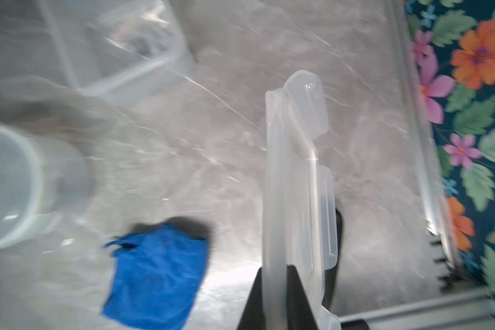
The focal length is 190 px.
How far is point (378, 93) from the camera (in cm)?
36.0
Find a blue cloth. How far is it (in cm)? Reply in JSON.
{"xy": [162, 259], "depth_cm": 29.7}
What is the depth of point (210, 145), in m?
0.35
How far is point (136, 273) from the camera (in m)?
0.30
